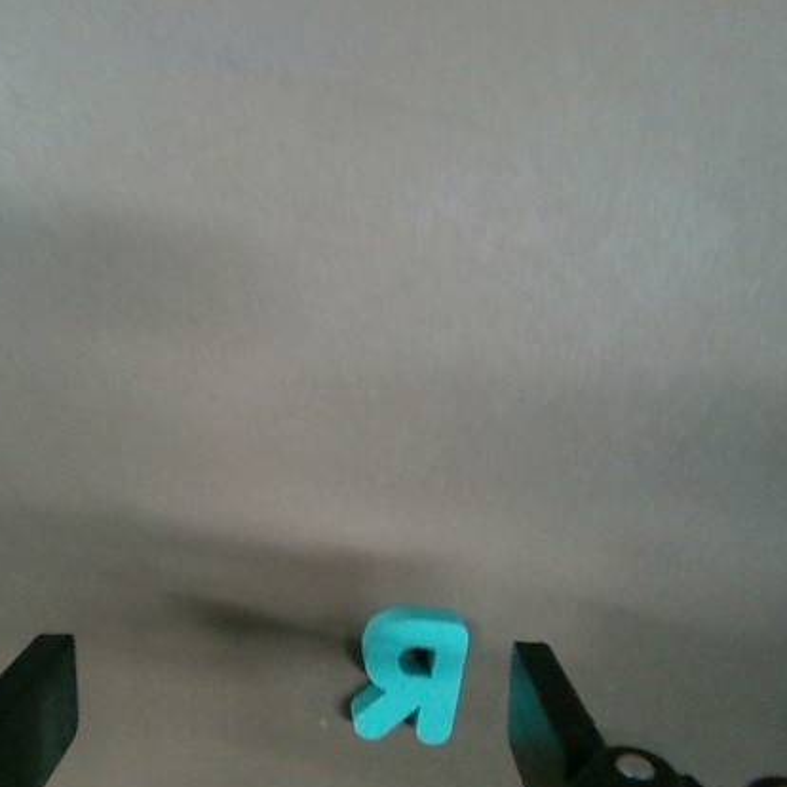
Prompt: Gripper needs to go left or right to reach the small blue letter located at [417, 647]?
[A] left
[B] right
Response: B

